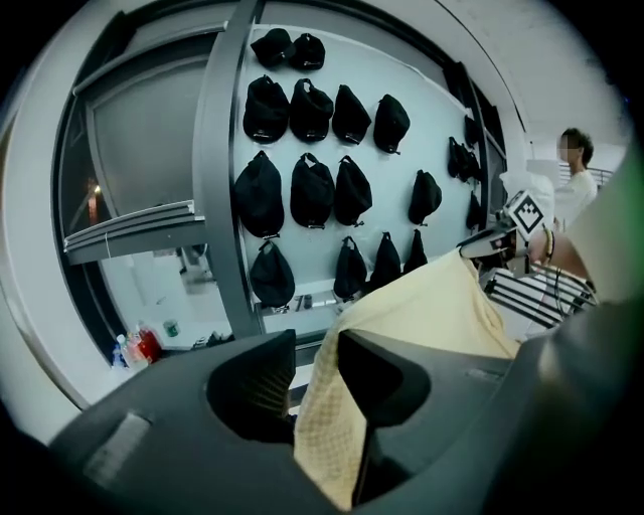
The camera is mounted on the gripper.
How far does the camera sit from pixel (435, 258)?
Roughly 83.7 centimeters from the viewpoint.
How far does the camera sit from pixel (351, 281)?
Roughly 60.8 centimeters from the viewpoint.
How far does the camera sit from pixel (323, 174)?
Roughly 44.4 centimeters from the viewpoint.
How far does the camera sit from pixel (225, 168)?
Roughly 33.4 centimeters from the viewpoint.
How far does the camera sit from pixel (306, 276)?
Roughly 60.7 centimeters from the viewpoint.
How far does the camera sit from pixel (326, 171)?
Roughly 45.1 centimeters from the viewpoint.
